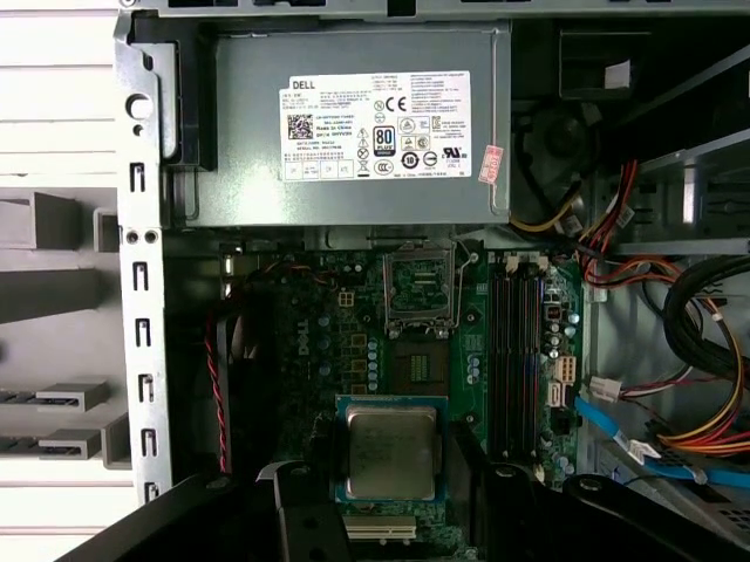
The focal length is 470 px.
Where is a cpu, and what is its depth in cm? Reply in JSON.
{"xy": [391, 449], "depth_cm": 16.0}
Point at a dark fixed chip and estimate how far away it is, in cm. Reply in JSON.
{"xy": [418, 367], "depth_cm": 33.7}
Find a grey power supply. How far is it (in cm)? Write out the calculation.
Pixel: (352, 130)
Endpoints: (218, 127), (509, 124)
Apparent span = sqrt((509 - 218)^2 + (127 - 124)^2) = 291 px
Physical span ≈ 11.9 cm
Distance from the camera = focal length * physical span / apparent span = 470 * 11.9 / 291 = 19.2 cm
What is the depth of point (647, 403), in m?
0.35
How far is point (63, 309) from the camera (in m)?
0.31
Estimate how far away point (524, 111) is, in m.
0.33
